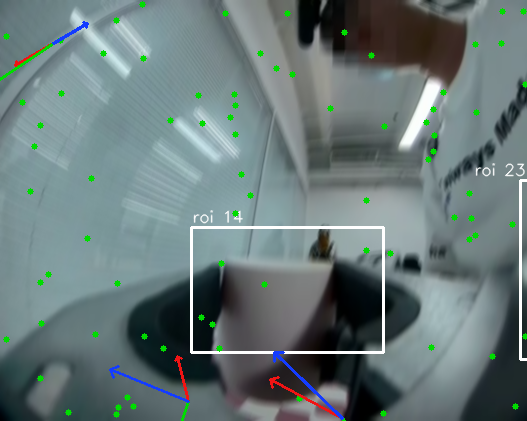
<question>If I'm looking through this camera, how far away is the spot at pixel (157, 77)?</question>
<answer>34.7 cm</answer>
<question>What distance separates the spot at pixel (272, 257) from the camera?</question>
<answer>141.1 cm</answer>
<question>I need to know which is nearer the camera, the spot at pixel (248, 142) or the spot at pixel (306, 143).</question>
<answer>the spot at pixel (248, 142)</answer>
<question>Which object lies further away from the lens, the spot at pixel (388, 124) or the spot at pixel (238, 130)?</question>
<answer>the spot at pixel (388, 124)</answer>
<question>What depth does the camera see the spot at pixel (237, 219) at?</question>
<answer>88.4 cm</answer>
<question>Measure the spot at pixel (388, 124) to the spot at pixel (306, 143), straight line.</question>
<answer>162.9 cm</answer>
